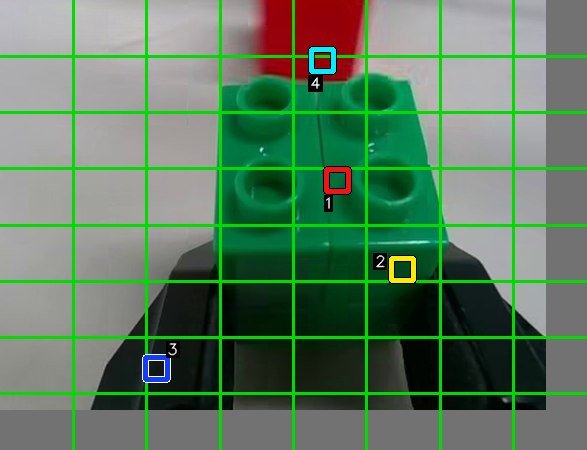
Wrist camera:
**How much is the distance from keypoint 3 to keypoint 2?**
3.7cm.

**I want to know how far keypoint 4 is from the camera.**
14.1cm.

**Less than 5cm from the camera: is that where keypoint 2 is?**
No.

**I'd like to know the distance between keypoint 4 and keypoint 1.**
7.6cm.

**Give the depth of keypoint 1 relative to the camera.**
7.5cm.

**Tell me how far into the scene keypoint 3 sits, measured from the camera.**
6.1cm.

